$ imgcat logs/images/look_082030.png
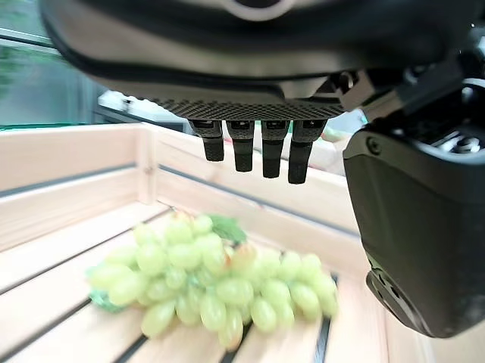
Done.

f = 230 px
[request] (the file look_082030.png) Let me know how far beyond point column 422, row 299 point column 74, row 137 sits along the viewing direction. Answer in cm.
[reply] 20.5
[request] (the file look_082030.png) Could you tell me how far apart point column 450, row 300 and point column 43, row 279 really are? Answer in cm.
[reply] 29.4
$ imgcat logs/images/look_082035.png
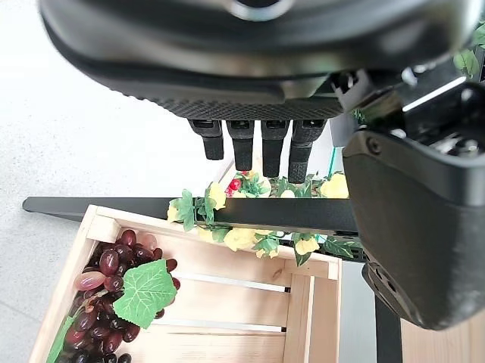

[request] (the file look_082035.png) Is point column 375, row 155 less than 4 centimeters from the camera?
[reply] No.
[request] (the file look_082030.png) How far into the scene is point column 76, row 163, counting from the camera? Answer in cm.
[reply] 28.5
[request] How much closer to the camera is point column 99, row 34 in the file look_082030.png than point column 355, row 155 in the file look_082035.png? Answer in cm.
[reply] 2.6
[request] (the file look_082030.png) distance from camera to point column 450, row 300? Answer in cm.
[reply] 6.1
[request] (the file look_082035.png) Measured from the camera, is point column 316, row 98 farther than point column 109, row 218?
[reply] No.
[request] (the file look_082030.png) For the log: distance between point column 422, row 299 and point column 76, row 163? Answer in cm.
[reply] 35.2
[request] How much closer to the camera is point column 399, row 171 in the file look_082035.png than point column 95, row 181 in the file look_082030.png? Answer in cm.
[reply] 24.8
